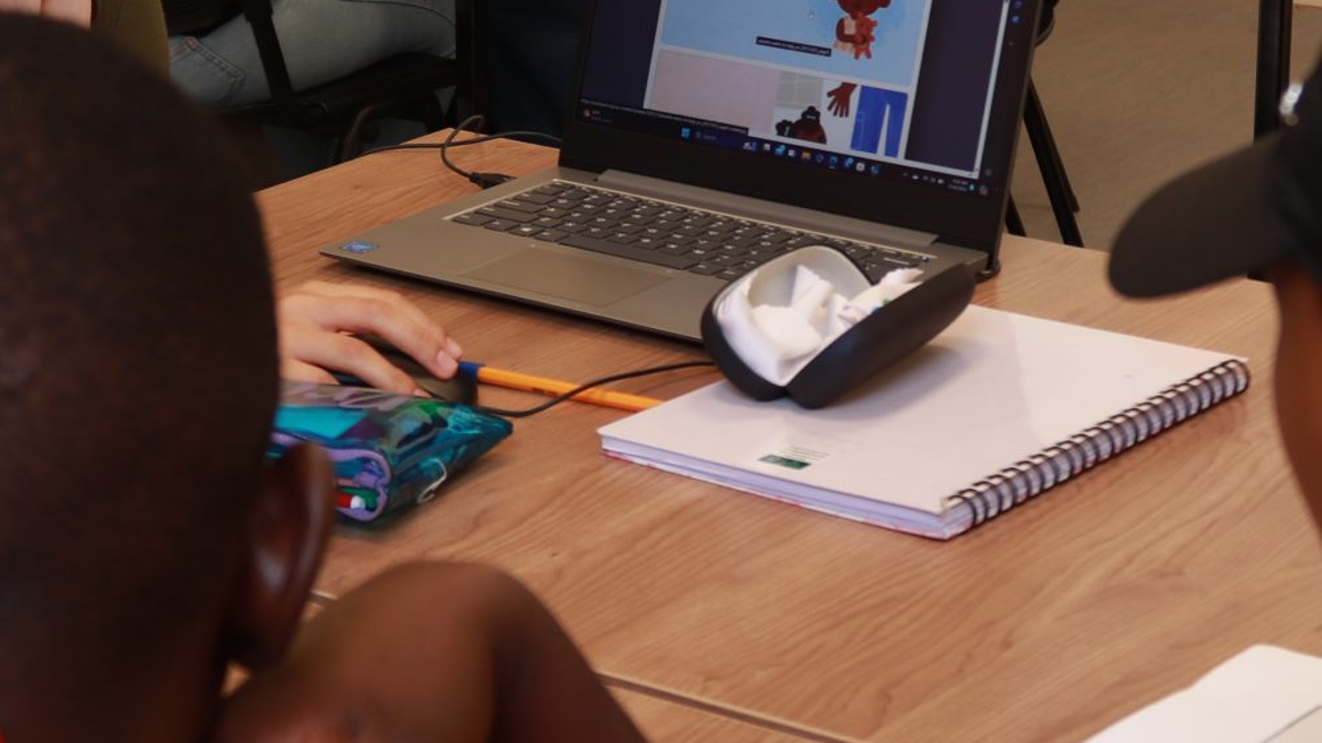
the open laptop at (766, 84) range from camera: 2.68 meters
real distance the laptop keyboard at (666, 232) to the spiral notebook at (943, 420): 0.32 meters
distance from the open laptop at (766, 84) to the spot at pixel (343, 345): 0.37 meters
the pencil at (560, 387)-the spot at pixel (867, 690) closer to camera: the spot at pixel (867, 690)
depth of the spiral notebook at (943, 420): 2.39 meters
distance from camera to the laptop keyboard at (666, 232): 2.66 meters
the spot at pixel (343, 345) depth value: 2.43 meters
